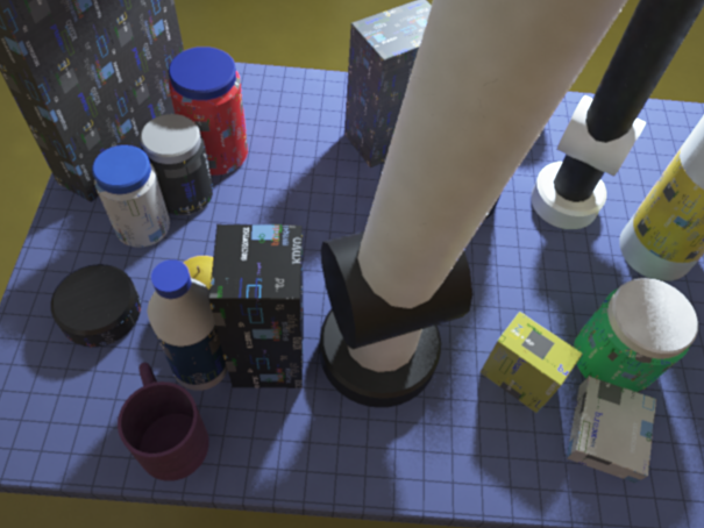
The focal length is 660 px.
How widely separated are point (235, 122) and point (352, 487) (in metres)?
0.421

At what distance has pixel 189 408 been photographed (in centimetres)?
62.5

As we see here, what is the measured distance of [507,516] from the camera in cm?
62.0

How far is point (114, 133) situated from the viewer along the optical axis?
0.763m

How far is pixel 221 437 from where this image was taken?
645 millimetres

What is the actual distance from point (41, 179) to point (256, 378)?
1.160 m

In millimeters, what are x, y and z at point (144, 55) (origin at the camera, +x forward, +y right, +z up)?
(746, -234, 236)

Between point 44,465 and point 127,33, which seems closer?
point 44,465

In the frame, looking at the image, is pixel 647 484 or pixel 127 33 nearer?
pixel 647 484

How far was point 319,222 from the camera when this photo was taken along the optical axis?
0.789 meters

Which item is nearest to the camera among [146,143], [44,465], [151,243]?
[44,465]

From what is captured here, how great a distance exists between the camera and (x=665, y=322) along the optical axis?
2.030 ft

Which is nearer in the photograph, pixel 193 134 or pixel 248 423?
pixel 248 423

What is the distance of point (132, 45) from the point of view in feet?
2.363

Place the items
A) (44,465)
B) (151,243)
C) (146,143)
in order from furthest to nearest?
(151,243)
(146,143)
(44,465)

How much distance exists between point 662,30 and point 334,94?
454 mm

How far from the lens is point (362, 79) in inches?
29.63

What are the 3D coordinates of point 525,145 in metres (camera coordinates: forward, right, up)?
(0.324, 0.085, 0.058)

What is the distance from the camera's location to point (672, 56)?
0.584m

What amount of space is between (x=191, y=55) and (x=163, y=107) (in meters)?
0.117

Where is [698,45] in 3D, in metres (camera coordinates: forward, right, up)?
(1.963, 1.037, 0.652)

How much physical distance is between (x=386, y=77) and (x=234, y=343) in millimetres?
336

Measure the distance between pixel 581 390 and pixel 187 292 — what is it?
412mm
